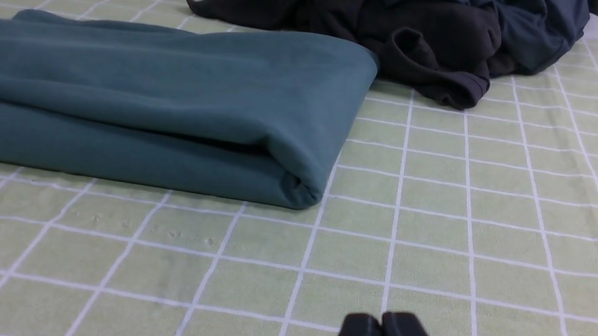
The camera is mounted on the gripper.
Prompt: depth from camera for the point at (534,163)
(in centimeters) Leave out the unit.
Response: 48.7

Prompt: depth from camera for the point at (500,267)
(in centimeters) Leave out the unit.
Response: 37.3

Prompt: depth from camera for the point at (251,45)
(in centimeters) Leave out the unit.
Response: 53.0

